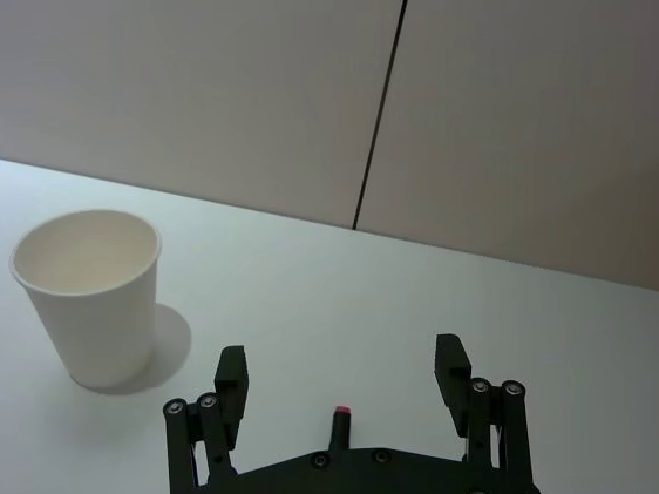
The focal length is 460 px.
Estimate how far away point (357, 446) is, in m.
0.36
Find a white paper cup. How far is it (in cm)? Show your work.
Pixel: (83, 265)
Edge pixels: (64, 216), (147, 362)
Size in the image = √((147 − 64)² + (362 − 216)²) = 168 px
True size ≈ 13.0 cm
Distance = focal length × true size ÷ size in the image = 460 × 13.0 ÷ 168 = 35.6 cm
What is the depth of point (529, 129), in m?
0.46
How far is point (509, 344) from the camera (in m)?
0.46
